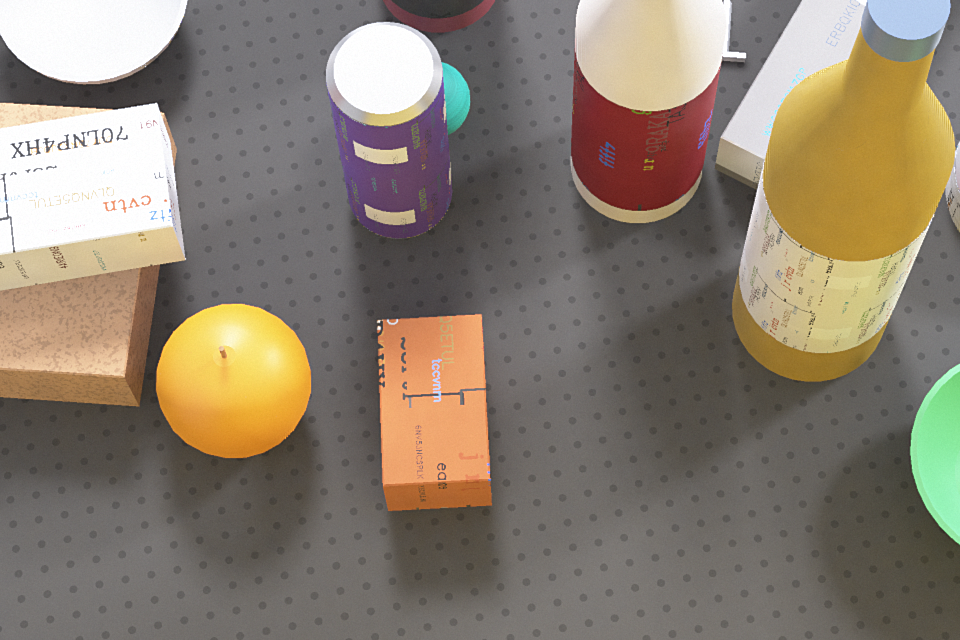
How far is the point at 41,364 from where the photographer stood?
1.01 meters

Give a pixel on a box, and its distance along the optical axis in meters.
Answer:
[433,413], 0.994 meters

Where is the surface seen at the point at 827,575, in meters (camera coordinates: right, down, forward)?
(0.164, 0.121, 1.004)

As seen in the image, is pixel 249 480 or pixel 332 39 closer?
pixel 249 480

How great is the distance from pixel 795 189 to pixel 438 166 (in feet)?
0.69

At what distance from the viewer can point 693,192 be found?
3.524 ft

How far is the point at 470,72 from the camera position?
110.6 cm

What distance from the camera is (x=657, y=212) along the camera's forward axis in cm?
106.3

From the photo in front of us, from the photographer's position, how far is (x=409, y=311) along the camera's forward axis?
1058 mm

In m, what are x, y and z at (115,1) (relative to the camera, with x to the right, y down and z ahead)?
(-0.193, -0.168, 1.122)

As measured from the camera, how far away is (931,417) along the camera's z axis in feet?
3.30

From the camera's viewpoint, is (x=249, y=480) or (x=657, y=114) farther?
(x=249, y=480)

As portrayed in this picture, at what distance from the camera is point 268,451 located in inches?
40.65

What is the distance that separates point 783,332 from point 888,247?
11.2 cm

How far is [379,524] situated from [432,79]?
21.7 centimetres

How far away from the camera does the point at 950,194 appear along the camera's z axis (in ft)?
3.47

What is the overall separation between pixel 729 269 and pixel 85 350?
31.9cm
